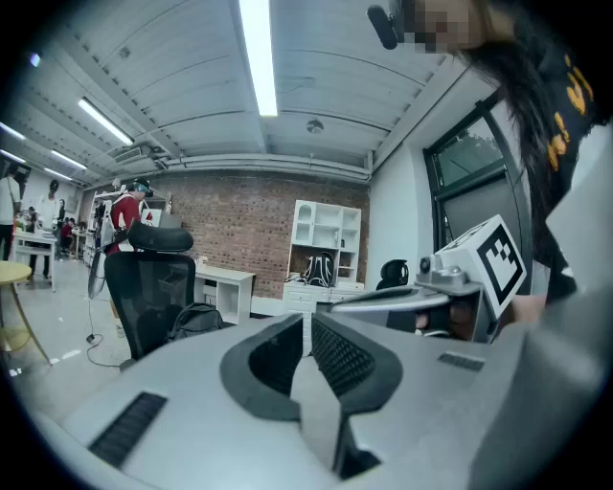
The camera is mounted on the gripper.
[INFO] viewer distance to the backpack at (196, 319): 0.60 m
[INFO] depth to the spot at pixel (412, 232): 1.33 m
